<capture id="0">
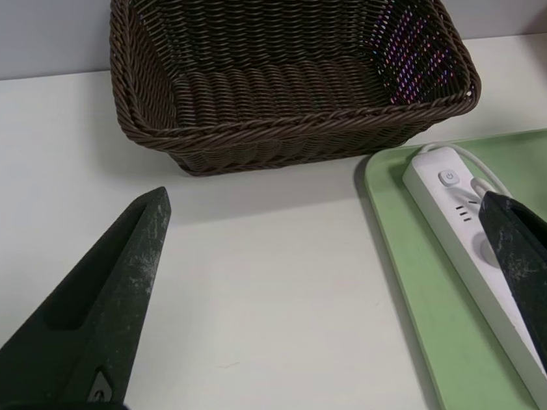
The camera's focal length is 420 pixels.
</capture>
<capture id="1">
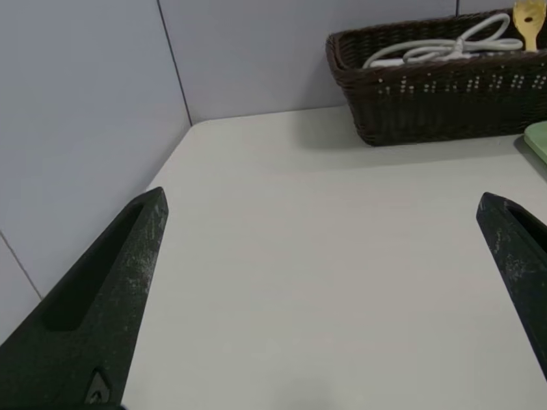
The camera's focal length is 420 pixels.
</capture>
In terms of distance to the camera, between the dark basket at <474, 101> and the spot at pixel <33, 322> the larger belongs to the dark basket at <474, 101>.
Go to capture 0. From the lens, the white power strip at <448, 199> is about 36.5cm away.
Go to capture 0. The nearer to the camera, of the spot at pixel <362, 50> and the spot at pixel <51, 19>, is the spot at pixel <51, 19>.
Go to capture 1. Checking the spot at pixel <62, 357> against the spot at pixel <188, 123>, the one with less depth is the spot at pixel <62, 357>.
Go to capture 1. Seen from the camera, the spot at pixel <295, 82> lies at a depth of 62.9cm.
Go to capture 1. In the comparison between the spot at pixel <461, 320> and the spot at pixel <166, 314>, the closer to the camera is the spot at pixel <461, 320>.
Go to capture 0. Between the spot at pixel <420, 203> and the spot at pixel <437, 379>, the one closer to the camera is the spot at pixel <437, 379>.
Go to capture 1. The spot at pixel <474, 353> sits 23.6cm from the camera.
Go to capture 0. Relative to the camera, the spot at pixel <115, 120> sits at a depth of 44.4cm.
